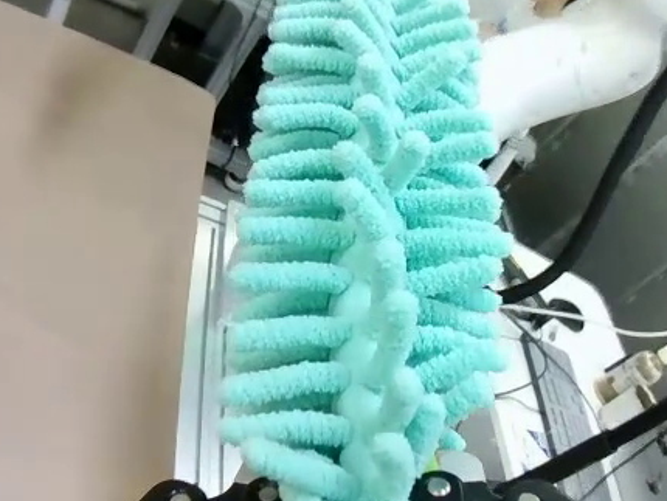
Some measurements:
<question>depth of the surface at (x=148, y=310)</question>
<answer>Around 55.1 centimeters</answer>
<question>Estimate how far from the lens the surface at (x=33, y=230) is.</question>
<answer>Around 53.1 centimeters</answer>
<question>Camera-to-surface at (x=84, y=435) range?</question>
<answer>Around 42.1 centimeters</answer>
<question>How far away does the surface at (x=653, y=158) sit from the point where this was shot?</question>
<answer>Around 225.2 centimeters</answer>
